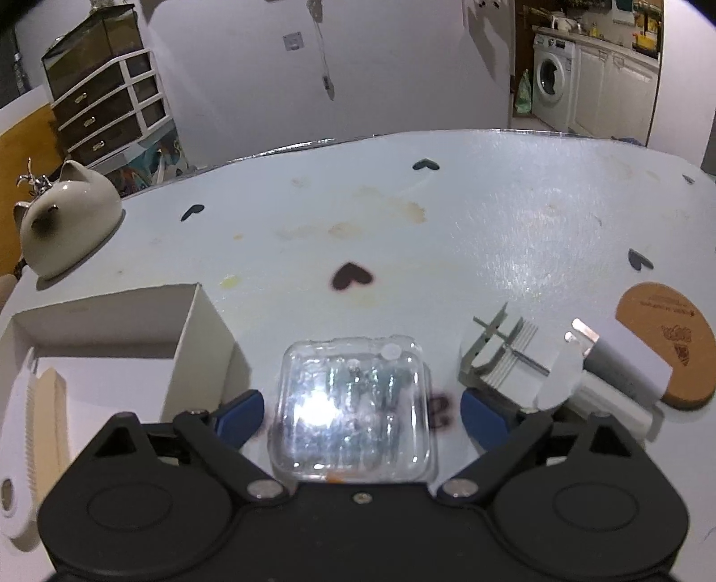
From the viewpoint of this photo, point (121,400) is 176 millimeters away.
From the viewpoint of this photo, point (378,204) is 281 millimeters away.
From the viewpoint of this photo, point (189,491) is 50 millimeters away.
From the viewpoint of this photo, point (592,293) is 190 millimeters away.
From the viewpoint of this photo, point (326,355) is 188 millimeters away.
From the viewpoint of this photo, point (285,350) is 193 millimeters away.
